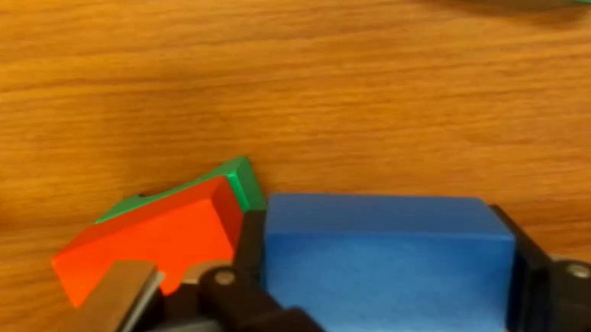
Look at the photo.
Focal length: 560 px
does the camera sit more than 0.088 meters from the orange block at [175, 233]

yes

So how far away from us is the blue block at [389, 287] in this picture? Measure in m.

0.143 meters

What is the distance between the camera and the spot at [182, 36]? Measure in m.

0.225 meters

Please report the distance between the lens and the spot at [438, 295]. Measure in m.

0.143 meters

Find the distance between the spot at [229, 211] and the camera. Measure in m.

0.190 meters

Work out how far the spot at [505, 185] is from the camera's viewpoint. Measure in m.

0.231 meters

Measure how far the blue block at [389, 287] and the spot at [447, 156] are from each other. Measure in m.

0.100 meters

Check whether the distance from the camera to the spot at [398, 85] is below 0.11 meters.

no

